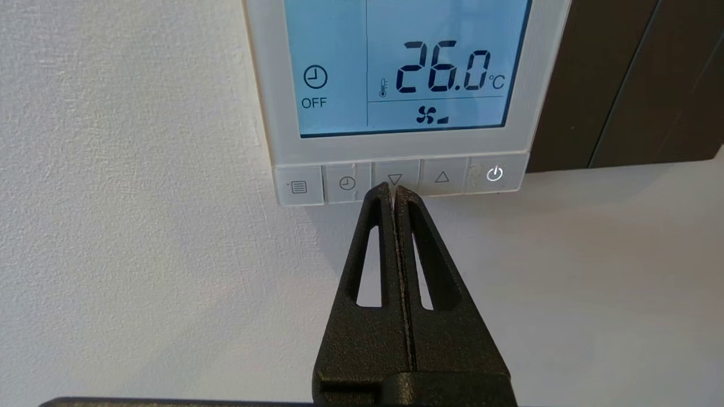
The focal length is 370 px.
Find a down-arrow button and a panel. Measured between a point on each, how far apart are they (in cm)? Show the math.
Down-arrow button: pixel (395, 176), depth ≈ 12.0 cm
Panel: pixel (266, 84), depth ≈ 9.9 cm
Offset in the image plane ≈ 4.3 cm
Depth offset = 12.0 - 9.9 = 2.1 cm
Total distance = √(offset in the image plane² + depth offset²) = √(4.3² + 2.1²) = 4.8 cm
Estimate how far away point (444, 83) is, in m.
0.103
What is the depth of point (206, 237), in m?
0.146
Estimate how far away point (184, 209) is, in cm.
13.7
